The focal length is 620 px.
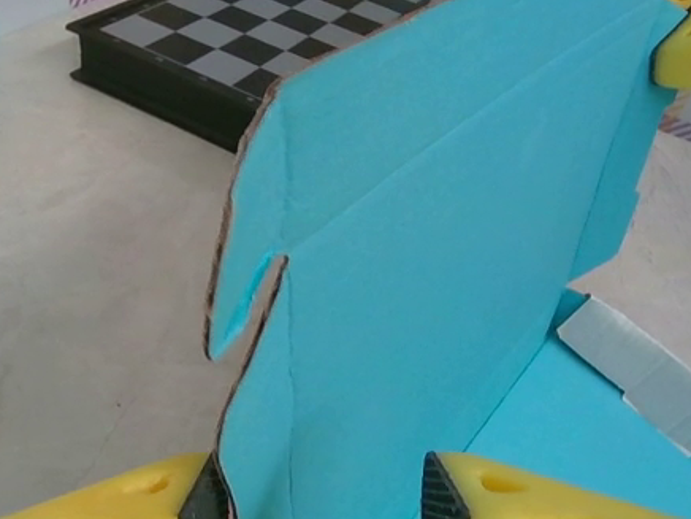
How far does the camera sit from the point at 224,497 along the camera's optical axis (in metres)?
0.089

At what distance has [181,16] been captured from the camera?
507 mm

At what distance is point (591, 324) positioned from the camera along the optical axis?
1.056 ft

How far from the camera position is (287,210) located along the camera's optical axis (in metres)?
0.080

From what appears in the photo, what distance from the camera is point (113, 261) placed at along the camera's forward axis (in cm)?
35.5

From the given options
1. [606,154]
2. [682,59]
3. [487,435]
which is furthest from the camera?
[487,435]

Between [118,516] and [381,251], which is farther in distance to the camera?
[381,251]

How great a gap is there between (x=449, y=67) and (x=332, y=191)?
1.34 inches

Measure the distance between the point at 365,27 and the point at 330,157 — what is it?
1.695 ft

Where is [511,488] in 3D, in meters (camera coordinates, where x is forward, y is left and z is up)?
(0.078, -0.020, -0.028)

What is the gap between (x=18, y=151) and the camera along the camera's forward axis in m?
0.408

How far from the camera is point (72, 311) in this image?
0.324 metres

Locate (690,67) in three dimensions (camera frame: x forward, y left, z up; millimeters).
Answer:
(224, -123, 68)

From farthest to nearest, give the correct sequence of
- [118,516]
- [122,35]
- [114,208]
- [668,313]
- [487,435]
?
1. [122,35]
2. [668,313]
3. [114,208]
4. [487,435]
5. [118,516]

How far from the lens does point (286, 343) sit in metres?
0.093

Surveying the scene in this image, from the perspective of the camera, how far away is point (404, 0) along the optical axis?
63.2cm

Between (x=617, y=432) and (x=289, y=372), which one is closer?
(x=289, y=372)

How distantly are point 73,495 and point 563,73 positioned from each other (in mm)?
144

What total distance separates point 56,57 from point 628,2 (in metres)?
0.464

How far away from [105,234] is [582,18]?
0.300 m

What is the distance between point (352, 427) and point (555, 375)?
0.212m

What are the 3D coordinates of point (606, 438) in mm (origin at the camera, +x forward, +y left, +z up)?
(300, -123, -85)

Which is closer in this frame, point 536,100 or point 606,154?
point 536,100
